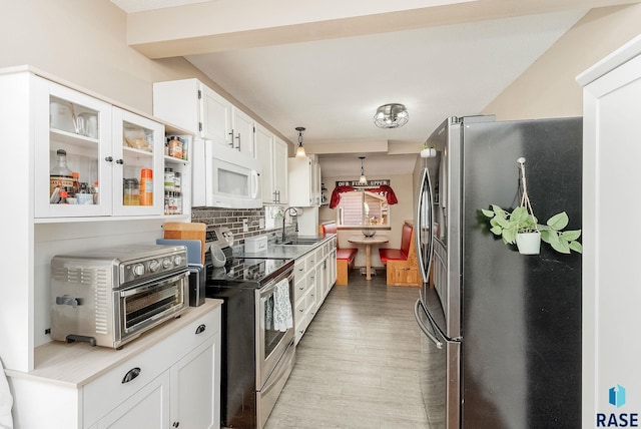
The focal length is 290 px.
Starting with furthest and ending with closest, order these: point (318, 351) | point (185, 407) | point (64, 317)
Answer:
1. point (318, 351)
2. point (185, 407)
3. point (64, 317)

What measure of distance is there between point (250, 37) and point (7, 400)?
1.86 meters

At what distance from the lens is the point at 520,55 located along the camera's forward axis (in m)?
2.13

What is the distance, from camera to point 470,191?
1.44 meters

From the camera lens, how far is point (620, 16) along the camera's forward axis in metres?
1.43

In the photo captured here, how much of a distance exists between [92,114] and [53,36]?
0.47 m

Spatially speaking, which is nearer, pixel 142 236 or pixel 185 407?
pixel 185 407

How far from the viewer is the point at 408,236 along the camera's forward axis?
18.1 ft

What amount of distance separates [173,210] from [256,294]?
0.72m

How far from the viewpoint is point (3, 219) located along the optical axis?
100 centimetres

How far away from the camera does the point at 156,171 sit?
5.14 ft

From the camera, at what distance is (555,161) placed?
1368 mm

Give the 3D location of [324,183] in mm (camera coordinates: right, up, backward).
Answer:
(82, 713, -6750)

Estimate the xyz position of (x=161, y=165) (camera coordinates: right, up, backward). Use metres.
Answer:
(-0.88, 0.27, -1.61)

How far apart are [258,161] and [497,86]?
2304mm

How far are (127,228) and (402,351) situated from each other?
2.56 meters

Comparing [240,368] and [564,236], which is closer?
[564,236]

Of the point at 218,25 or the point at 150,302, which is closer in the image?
the point at 150,302

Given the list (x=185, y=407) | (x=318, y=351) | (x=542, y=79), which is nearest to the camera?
(x=185, y=407)

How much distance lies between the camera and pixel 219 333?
68.8 inches

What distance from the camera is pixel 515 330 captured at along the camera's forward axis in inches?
55.6

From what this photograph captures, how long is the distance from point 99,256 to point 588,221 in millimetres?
1957

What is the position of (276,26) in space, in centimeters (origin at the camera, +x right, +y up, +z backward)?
(-23, 99, -153)
